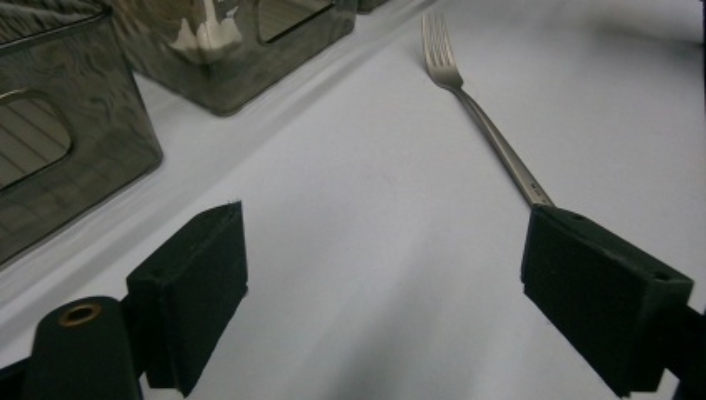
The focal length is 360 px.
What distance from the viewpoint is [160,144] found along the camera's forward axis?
0.198m

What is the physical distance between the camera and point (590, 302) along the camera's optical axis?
2.75 inches

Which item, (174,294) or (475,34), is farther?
(475,34)

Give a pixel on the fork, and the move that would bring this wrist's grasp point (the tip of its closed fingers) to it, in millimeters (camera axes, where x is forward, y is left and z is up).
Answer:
(475, 109), offset (128, -72, 68)

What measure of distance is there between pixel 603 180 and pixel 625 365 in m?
0.188

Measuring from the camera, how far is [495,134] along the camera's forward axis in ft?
0.748

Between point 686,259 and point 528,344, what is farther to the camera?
point 686,259

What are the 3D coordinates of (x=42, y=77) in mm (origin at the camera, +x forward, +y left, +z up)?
(124, 108, 42)

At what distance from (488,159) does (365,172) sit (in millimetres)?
77

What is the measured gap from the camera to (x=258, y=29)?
0.200m

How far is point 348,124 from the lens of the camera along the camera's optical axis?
0.734 ft

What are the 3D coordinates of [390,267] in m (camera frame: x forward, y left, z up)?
(0.166, -0.017, -0.031)

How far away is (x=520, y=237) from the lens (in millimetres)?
184

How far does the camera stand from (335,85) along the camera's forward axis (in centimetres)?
24.7

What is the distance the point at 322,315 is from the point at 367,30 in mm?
241

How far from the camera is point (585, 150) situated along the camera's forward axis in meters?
0.232

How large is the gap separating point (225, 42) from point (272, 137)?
5.5 cm

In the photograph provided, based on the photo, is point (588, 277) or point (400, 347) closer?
point (588, 277)
